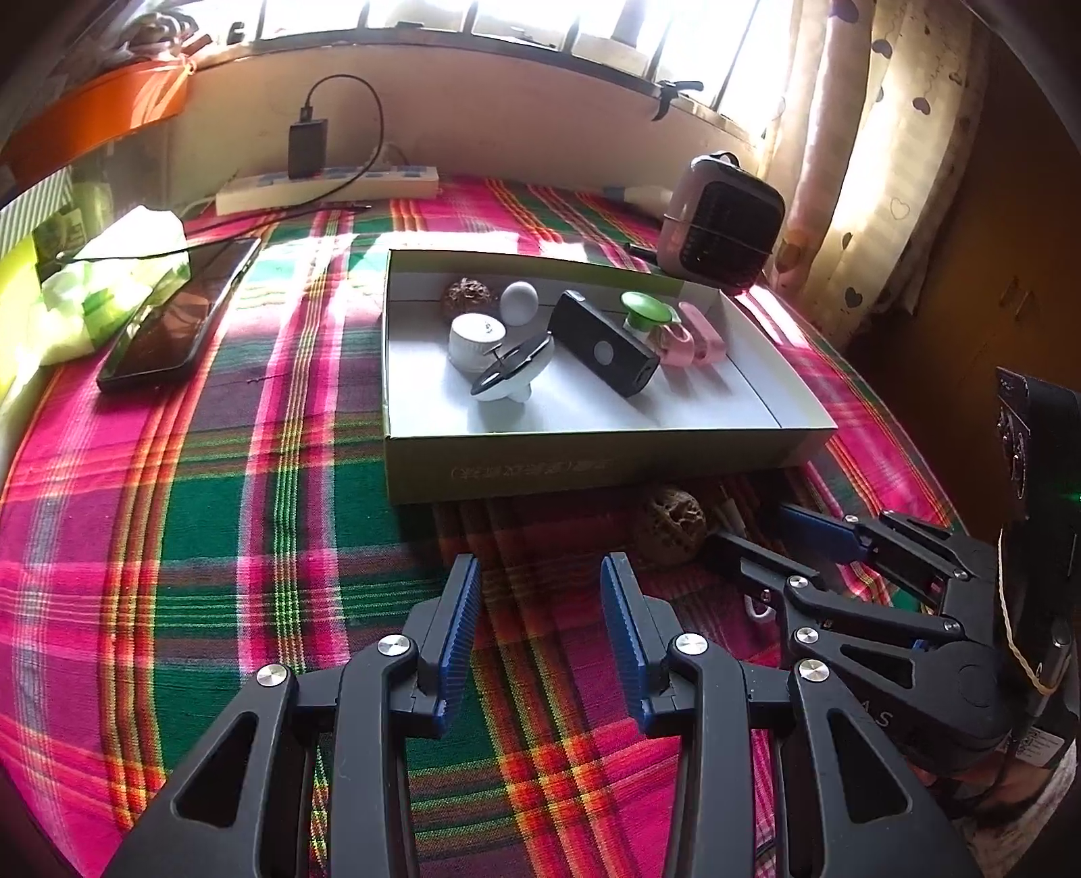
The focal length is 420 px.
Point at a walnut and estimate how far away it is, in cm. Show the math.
Pixel: (669, 519)
Opposite edges: (652, 560), (686, 492)
Size in the image = sqrt((686 - 652)^2 + (560 - 492)^2) = 76 px
Physical size: about 2.8 cm
Depth = focal length * physical size / size in the image = 420 * 2.8 / 76 = 15.5 cm
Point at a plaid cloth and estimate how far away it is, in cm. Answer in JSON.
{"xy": [204, 531], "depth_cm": 11.7}
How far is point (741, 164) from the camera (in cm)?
54.4
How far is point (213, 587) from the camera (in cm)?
10.6
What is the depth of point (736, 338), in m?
0.28
